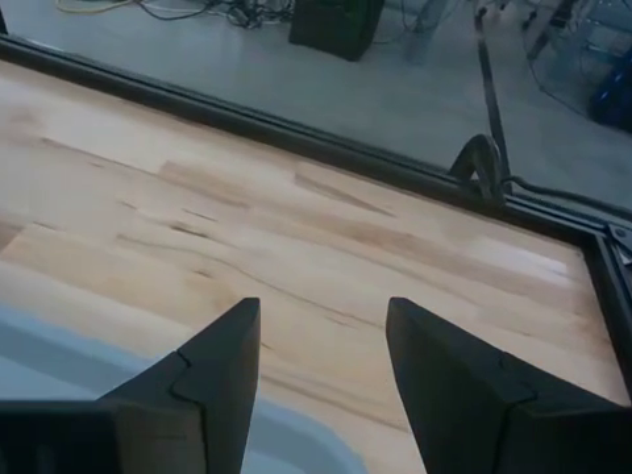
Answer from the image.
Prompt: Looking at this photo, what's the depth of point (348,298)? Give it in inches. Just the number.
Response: 13

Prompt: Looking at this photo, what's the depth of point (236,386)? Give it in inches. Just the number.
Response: 3

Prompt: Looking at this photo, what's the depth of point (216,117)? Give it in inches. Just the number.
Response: 17

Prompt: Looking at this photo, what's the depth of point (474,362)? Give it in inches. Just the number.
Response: 3

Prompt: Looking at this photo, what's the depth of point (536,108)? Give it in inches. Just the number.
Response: 113

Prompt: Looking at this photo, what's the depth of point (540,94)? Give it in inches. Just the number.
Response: 120

